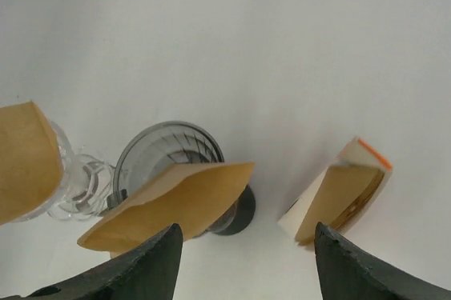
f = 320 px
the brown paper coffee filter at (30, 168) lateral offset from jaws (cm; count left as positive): 18.9
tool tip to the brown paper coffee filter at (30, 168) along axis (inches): 4.1
